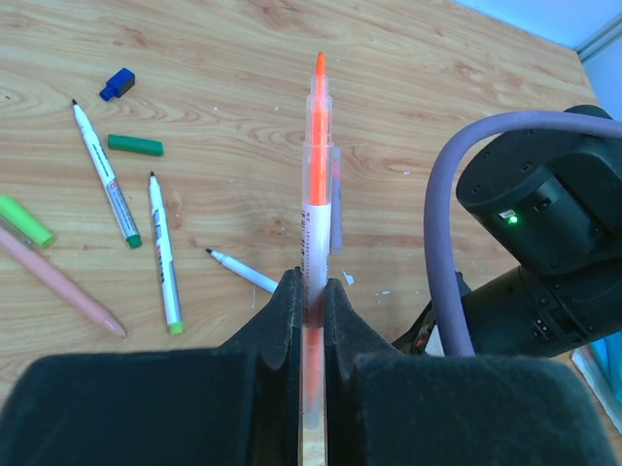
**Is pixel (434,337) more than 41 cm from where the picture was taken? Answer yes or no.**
no

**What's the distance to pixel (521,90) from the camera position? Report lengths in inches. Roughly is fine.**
25 in

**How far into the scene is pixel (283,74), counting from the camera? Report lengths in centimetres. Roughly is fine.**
42 cm

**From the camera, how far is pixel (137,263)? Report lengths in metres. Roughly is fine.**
0.29 m

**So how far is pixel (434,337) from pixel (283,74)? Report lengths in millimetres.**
326 mm

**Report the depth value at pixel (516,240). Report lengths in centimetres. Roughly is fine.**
19 cm

